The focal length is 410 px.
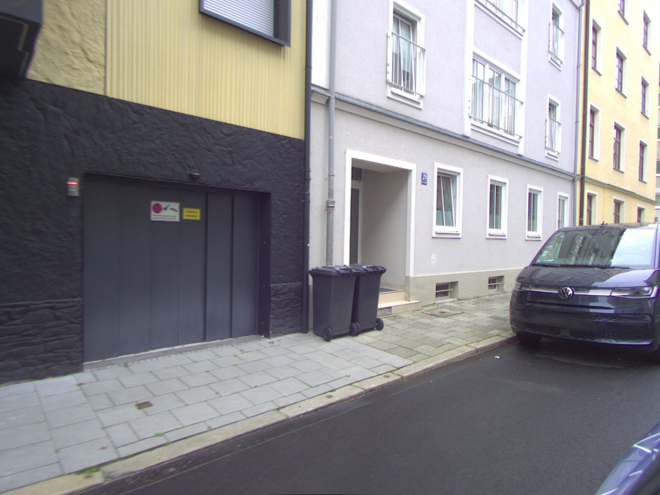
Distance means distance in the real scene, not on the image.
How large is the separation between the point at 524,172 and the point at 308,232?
8320 mm

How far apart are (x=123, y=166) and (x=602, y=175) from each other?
18198mm

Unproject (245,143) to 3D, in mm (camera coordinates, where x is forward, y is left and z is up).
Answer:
(5793, 1206, 1422)

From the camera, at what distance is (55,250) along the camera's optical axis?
428 centimetres

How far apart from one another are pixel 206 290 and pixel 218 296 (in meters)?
0.20

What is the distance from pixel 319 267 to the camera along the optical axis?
632 cm

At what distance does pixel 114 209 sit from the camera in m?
4.98

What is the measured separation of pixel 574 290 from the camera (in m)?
5.60

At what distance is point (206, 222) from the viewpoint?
19.3ft

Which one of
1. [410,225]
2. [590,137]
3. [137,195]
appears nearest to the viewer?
[137,195]

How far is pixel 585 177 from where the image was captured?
50.3 ft

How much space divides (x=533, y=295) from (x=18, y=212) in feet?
21.2

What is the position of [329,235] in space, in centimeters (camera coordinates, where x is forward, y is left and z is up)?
(681, 2, 19)

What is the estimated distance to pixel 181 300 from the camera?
18.5 ft

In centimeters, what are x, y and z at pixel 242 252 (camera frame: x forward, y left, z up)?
(620, 134, -7)

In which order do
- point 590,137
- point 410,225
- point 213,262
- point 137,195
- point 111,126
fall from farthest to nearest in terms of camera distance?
point 590,137 > point 410,225 > point 213,262 > point 137,195 > point 111,126

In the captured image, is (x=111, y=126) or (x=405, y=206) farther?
(x=405, y=206)

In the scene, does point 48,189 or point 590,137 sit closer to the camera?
point 48,189

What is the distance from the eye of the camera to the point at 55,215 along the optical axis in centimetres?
427

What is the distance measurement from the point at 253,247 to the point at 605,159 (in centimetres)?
1675

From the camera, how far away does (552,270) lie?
607cm

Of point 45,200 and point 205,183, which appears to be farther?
point 205,183

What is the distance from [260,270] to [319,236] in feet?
3.80
